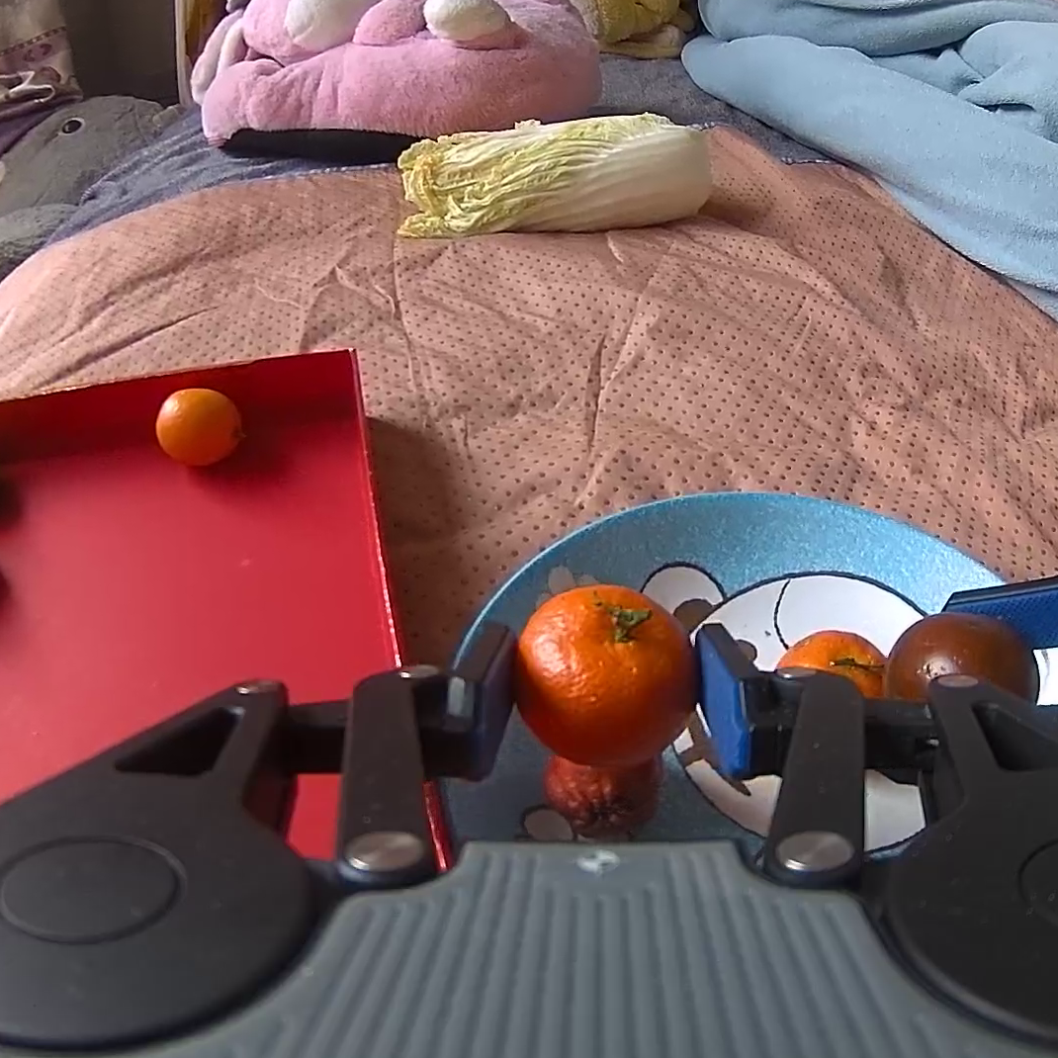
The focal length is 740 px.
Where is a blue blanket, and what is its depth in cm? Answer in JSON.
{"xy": [1037, 135], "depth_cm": 44.9}
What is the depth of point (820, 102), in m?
0.60
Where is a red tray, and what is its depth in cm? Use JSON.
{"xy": [136, 586], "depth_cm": 21.9}
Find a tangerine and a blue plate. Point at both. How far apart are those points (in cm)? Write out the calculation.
Tangerine: pixel (603, 666), depth ≈ 13.6 cm
Blue plate: pixel (779, 569), depth ≈ 25.9 cm
Difference in the image plane ≈ 6.4 cm
Depth difference = 25.9 − 13.6 = 12.3 cm
Straight-line distance = √(difference in the image plane² + depth difference²) = √(6.4² + 12.3²) = 13.9 cm
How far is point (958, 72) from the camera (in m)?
0.63
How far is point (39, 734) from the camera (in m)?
0.17
